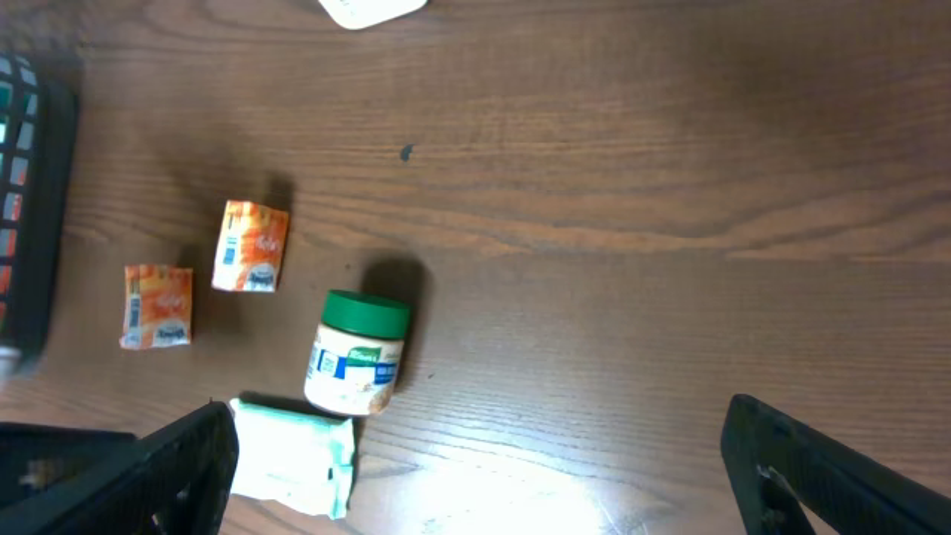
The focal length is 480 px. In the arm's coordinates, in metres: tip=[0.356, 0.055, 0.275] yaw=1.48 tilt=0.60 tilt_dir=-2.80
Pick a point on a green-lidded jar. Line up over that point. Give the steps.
Green-lidded jar: at (364, 320)
Going straight down, the gripper lands at: (575, 350)
Offset right in the picture ≈ -0.145 m
Offset up in the picture ≈ 0.022 m
Picture right, in the arm's axes = (cos(yaw), sin(yaw)) = (cos(1.48), sin(1.48)) = (0.091, 0.996)
Picture up, in the arm's axes = (-sin(yaw), cos(yaw)) = (-0.996, 0.091)
Move = offset right · picture right + offset up · picture up = -0.145 · (0.091, 0.996) + 0.022 · (-0.996, 0.091) = (-0.035, -0.142) m
New position = tip + move = (0.356, 0.055) + (-0.035, -0.142) = (0.321, -0.087) m
Length of the move = √((-0.035)² + (-0.142)²) = 0.146 m
Already lined up (within 0.02 m)? 0.146 ≥ 0.02, so no
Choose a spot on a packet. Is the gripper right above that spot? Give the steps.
Packet: at (253, 237)
Going straight down, the gripper lands at: (575, 350)
Offset right in the picture ≈ -0.260 m
Offset up in the picture ≈ 0.090 m
Picture right, in the arm's axes = (cos(yaw), sin(yaw)) = (cos(1.48), sin(1.48)) = (0.091, 0.996)
Picture up, in the arm's axes = (-sin(yaw), cos(yaw)) = (-0.996, 0.091)
Move = offset right · picture right + offset up · picture up = -0.260 · (0.091, 0.996) + 0.090 · (-0.996, 0.091) = (-0.113, -0.251) m
New position = tip + move = (0.356, 0.055) + (-0.113, -0.251) = (0.243, -0.196) m
Length of the move = √((-0.113)² + (-0.251)²) = 0.275 m
Lined up (within 0.02 m)? 0.275 ≥ 0.02, so no
